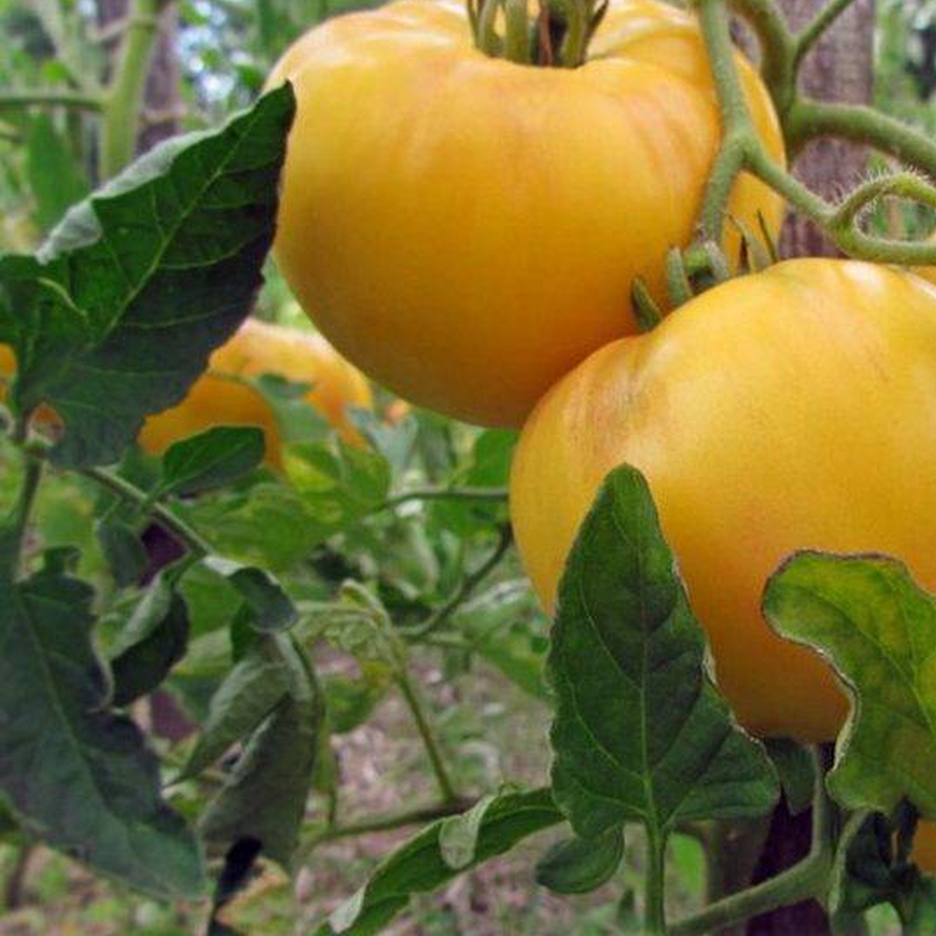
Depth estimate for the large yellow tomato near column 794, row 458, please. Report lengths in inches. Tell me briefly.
Depth: 13.6 inches.

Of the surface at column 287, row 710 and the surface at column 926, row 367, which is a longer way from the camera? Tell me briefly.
I think the surface at column 287, row 710.

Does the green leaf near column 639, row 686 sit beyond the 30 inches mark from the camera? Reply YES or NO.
NO

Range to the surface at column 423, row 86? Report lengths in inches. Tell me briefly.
15.7 inches from the camera.

